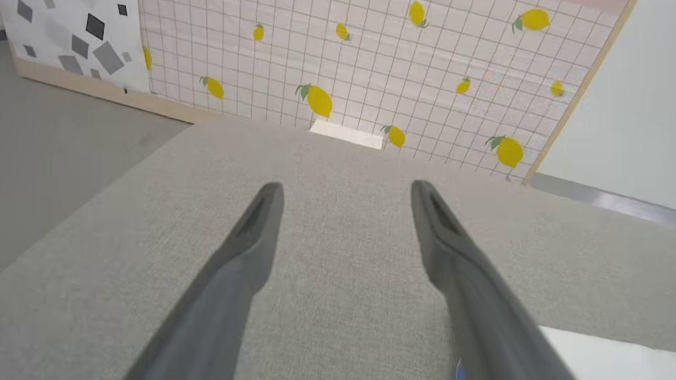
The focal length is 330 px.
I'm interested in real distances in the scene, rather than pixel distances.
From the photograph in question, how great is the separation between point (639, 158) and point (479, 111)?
664 millimetres

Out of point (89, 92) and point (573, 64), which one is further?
point (89, 92)

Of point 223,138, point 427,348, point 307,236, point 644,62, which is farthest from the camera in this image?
point 644,62

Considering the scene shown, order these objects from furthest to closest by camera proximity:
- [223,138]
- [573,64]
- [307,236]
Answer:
[573,64] > [223,138] > [307,236]

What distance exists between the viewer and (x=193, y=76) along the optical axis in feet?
3.350

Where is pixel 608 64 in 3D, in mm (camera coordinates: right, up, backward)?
(815, 378, -935)

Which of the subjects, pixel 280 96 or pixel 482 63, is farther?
pixel 280 96

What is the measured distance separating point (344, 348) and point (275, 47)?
0.876 meters

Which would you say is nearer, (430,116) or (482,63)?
(482,63)

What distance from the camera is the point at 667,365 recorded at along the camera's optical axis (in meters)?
0.276

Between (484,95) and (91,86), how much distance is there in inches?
52.59

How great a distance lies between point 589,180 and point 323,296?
1.290 m

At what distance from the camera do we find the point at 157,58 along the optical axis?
1009 millimetres

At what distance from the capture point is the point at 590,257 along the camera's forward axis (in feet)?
1.227

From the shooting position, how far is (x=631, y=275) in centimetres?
36.4

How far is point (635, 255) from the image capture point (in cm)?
39.7

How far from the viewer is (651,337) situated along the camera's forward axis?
0.298 metres

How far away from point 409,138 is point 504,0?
0.433m

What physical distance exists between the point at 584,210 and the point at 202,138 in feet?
1.835

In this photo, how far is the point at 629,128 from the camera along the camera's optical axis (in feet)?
3.395

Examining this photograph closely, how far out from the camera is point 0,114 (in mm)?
1019

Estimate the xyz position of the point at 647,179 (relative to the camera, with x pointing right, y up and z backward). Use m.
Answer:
(1.100, 0.036, -1.126)

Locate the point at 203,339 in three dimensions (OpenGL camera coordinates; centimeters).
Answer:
(-2.6, -2.9, -6.5)
